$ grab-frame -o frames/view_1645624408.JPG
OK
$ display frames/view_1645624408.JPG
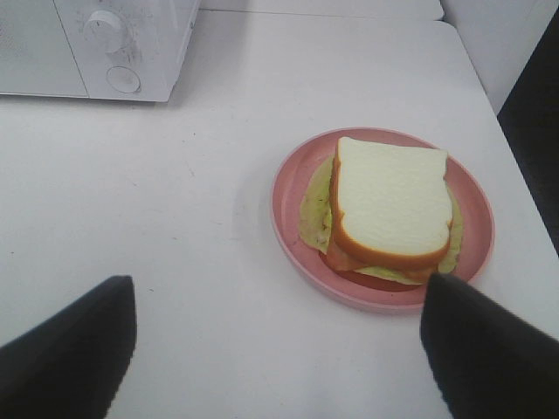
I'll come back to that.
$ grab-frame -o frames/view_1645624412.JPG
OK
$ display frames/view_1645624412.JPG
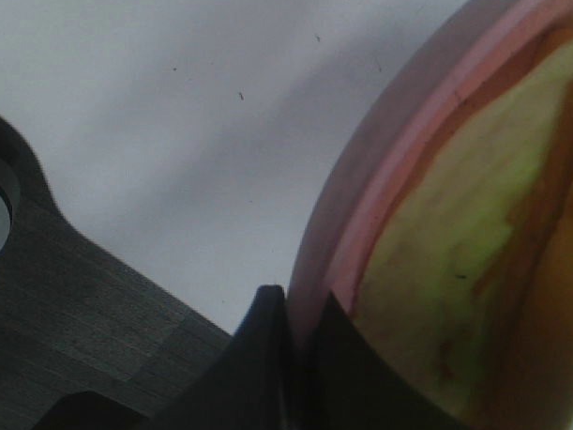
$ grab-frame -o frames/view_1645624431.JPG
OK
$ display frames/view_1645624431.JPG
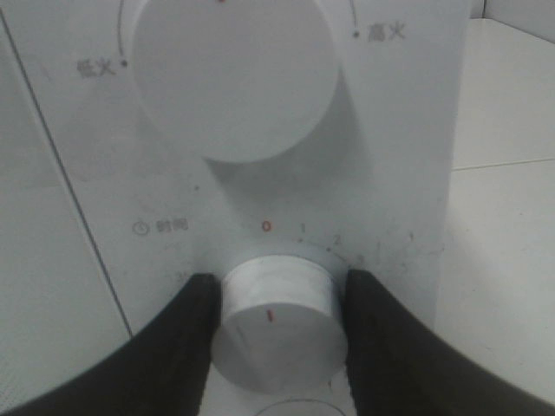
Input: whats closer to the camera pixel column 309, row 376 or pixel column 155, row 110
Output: Pixel column 155, row 110.
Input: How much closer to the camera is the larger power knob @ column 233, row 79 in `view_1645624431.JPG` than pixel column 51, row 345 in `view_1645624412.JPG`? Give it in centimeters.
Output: 102.5 centimetres.
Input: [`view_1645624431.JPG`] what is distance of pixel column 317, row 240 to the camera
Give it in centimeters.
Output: About 11.6 centimetres.
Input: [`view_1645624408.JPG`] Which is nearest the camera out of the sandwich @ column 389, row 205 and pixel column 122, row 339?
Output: Pixel column 122, row 339.
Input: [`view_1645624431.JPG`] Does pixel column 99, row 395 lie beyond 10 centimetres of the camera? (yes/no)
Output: No.
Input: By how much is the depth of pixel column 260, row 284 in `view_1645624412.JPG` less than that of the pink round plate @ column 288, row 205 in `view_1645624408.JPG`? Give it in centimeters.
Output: 13.3 centimetres.
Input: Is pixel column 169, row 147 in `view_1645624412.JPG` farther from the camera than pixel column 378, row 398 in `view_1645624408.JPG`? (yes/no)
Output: No.
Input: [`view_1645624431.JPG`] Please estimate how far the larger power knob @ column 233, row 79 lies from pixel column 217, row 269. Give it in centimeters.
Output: About 6.1 centimetres.
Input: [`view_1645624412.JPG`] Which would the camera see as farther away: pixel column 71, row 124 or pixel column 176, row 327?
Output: Pixel column 176, row 327.
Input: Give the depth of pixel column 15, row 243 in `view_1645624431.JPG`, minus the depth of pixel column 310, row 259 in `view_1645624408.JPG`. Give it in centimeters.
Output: -28.2 centimetres.
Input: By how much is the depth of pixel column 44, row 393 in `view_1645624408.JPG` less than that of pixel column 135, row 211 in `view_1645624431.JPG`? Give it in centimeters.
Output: 3.6 centimetres.
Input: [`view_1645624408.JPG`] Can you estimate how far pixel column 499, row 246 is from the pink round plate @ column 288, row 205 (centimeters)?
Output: About 20.8 centimetres.
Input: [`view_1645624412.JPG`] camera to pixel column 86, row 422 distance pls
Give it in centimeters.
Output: About 25.8 centimetres.
